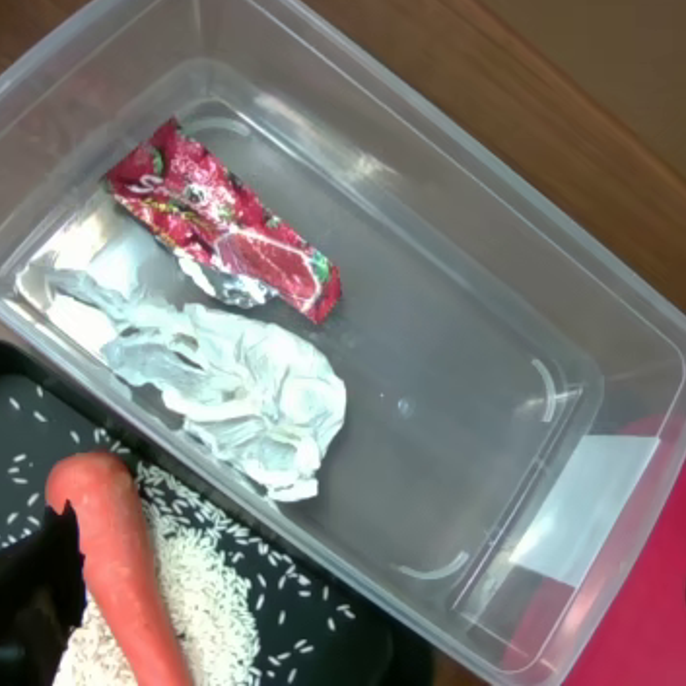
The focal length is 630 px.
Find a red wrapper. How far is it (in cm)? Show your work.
Location: (177, 189)
Endpoints: (134, 150), (321, 320)
Span in pixels = √((321 − 134)² + (320 − 150)²) = 253 px
Physical span ≈ 13.7 cm
Distance from the camera = focal length × physical span ÷ span in pixels = 630 × 13.7 ÷ 253 = 34.1 cm
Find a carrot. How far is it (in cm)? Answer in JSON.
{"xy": [90, 479], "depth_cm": 28.3}
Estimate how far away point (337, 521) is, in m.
0.34
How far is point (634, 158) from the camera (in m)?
0.45
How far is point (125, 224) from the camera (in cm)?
34.2
